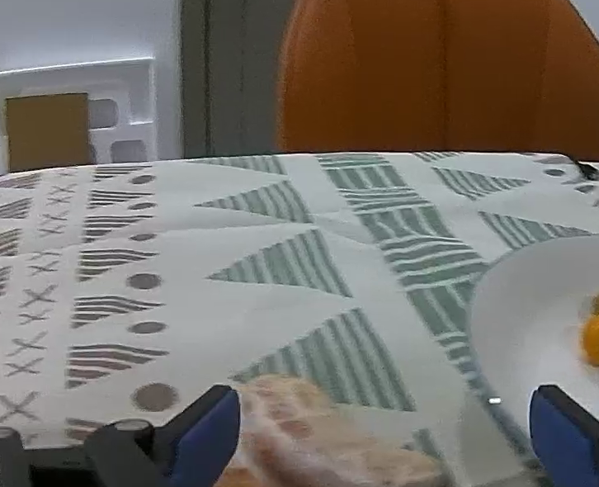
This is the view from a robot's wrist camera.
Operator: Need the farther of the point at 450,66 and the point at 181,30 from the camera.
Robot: The point at 181,30.
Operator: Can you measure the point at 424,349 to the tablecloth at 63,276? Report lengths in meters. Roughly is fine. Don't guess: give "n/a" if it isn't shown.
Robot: 0.21 meters.
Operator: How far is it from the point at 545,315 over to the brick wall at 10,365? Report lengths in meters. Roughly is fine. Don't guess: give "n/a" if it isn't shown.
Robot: n/a
